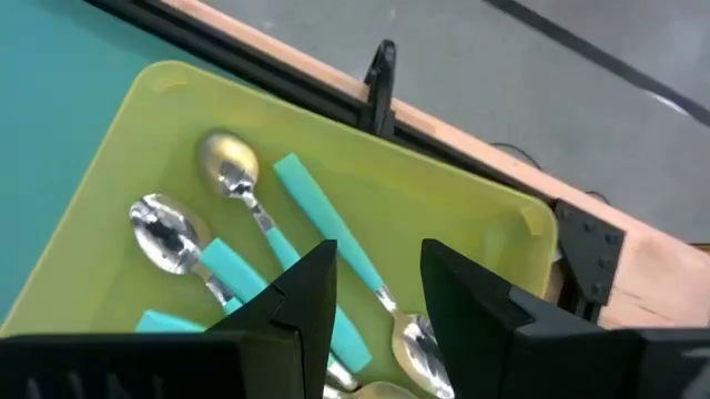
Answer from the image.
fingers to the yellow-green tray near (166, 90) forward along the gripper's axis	4.7 in.
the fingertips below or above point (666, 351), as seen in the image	Above.
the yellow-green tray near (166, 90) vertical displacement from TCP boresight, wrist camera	Up by 1.7 in.
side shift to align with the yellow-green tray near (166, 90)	Left by 4.7 in.
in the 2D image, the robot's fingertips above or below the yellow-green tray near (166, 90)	Below.
